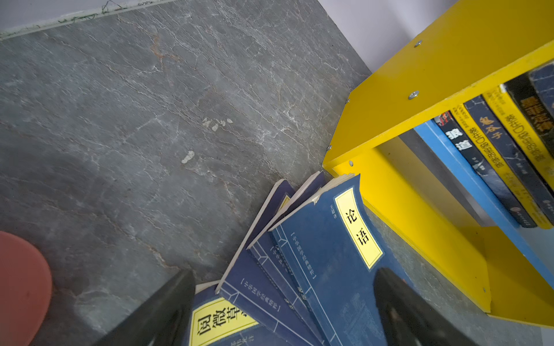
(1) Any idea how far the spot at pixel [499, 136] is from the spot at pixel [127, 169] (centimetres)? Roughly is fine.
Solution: About 36cm.
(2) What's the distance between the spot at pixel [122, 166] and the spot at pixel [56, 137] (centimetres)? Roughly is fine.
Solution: About 5cm.
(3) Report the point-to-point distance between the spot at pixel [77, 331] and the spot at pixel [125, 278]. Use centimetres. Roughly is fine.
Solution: About 4cm.
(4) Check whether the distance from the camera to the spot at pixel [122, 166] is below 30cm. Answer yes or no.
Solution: Yes.
